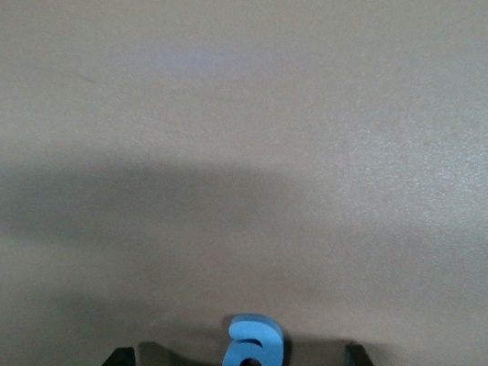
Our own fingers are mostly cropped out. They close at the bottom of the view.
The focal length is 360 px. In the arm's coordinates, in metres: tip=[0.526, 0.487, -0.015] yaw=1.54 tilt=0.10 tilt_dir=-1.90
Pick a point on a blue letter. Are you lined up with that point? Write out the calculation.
Blue letter: at (253, 360)
Spot straight below the gripper: (241, 350)
Offset right in the image ≈ 0.008 m
Offset up in the image ≈ 0.002 m
Image right, in the arm's axes = (cos(yaw), sin(yaw)) = (cos(1.54), sin(1.54)) = (0.031, 1.000)
Image up, in the arm's axes = (-sin(yaw), cos(yaw)) = (-1.000, 0.031)
Move = offset right · image right + offset up · image up = 0.008 · (0.031, 1.000) + 0.002 · (-1.000, 0.031) = (-0.002, 0.008) m
Goal = tip + move = (0.526, 0.487) + (-0.002, 0.008) = (0.524, 0.495) m
Length of the move = √((-0.002)² + 0.008²) = 0.008 m
Lined up (within 0.02 m)? 0.008 < 0.02, so yes
